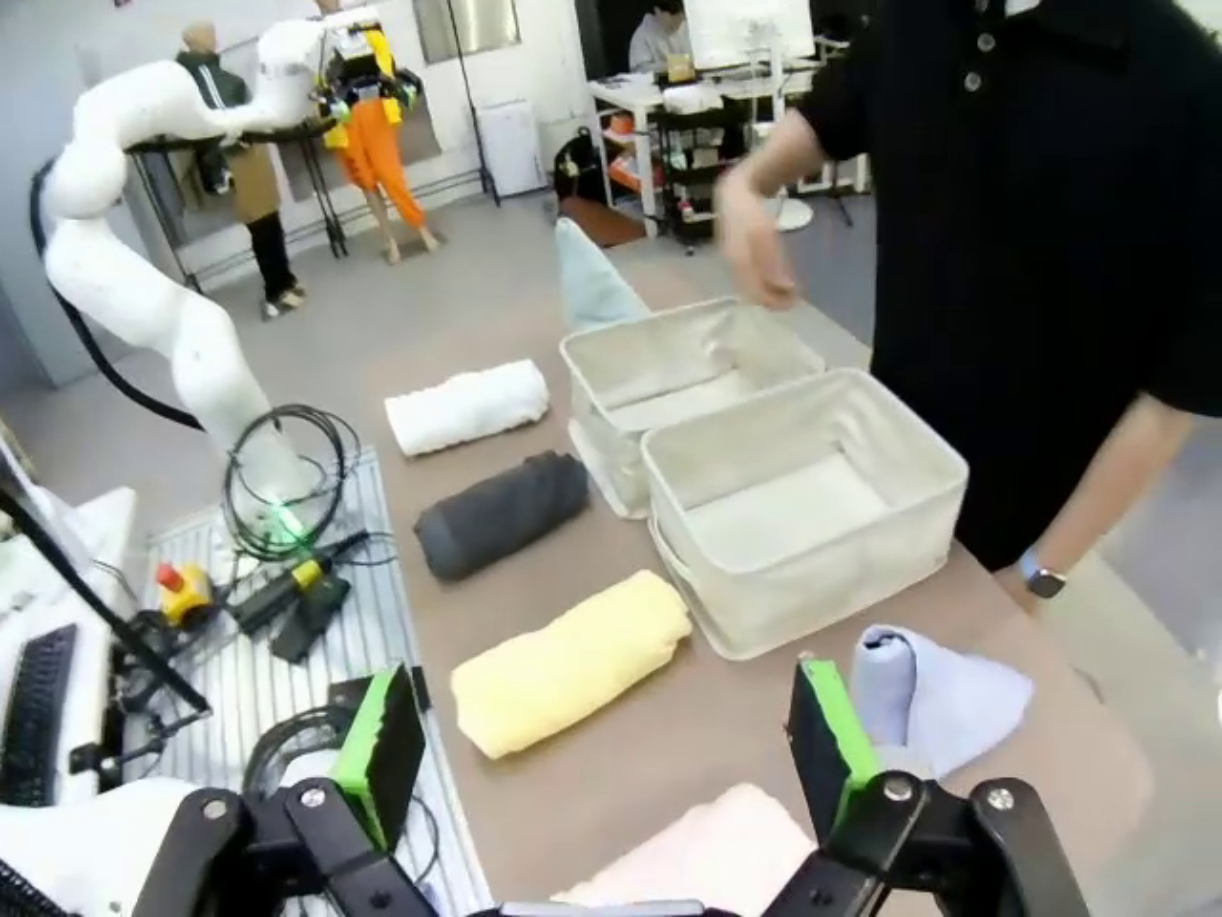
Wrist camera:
The yellow roll: how long? (in mm) No need to be exact. 238 mm.
Can I get the width of the yellow roll? (in mm) No need to be exact. 90 mm.
Let me know the depth of the forearm at [1152, 430]. (in mm) No need to be exact. 516 mm.
From the camera, how far is the yellow roll? (in mm) No need to be exact. 603 mm.
